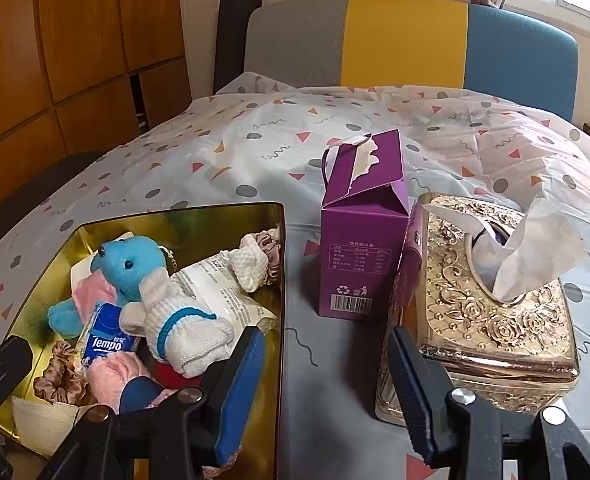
### Now find how far the spot at (454, 189) is from the spot at (328, 190). [inches] Leave out the unit.
10.8

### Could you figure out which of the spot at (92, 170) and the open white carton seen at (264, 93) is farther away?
not in frame

### Point to the purple carton.
(364, 242)

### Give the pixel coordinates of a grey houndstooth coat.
not visible

### 3 inches — is the gold tissue box seen at (493, 306) closer than that to the camera?
no

### Could you tell me how far apart the spot at (139, 230) and the spot at (444, 71) really are (inches)? Leave out the unit.
35.0

